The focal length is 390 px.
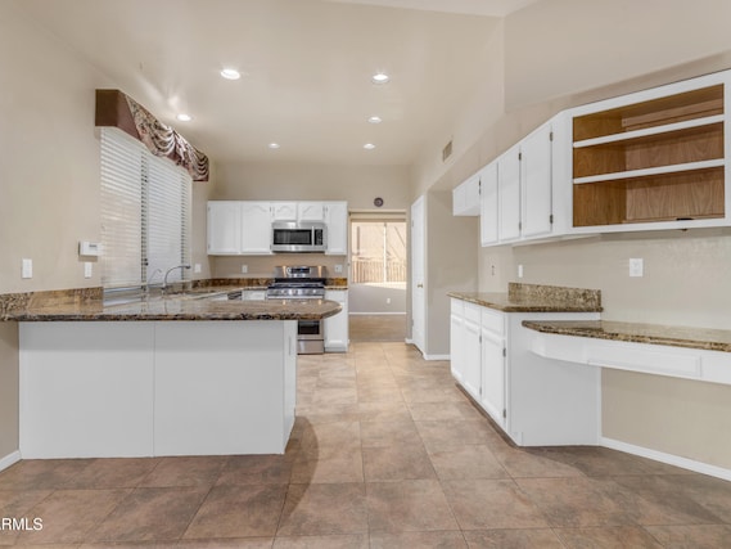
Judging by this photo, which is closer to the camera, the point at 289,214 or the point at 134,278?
the point at 134,278

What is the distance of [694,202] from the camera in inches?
85.2

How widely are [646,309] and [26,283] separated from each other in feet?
12.2

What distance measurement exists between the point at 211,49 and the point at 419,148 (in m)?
2.87

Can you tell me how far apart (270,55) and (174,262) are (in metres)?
2.71

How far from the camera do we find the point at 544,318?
8.36ft

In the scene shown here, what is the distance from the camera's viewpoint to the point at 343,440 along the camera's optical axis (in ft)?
8.50

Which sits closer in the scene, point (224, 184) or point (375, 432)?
point (375, 432)

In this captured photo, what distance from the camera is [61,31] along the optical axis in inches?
97.9

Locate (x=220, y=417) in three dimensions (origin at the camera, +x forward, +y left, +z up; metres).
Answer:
(2.33, 0.88, -0.86)

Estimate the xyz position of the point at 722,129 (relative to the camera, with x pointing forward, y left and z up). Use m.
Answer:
(2.05, -1.87, 0.76)

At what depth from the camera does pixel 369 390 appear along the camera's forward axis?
3649 mm

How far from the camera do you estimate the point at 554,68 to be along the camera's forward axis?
2.23 m

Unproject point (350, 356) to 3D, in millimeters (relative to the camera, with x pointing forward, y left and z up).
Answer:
(4998, 201, -1062)

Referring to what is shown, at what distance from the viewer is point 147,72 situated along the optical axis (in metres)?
3.03

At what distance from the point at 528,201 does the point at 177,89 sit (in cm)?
301

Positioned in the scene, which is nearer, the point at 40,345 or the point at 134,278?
the point at 40,345

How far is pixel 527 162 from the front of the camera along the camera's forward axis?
2.72 m

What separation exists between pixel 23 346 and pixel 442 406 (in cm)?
289

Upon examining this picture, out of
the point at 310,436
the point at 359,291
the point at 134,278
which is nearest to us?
the point at 310,436

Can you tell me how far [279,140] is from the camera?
183 inches

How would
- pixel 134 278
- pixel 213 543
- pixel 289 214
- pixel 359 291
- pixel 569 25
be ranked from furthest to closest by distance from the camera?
pixel 359 291
pixel 289 214
pixel 134 278
pixel 569 25
pixel 213 543

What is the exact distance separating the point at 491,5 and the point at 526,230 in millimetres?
1418
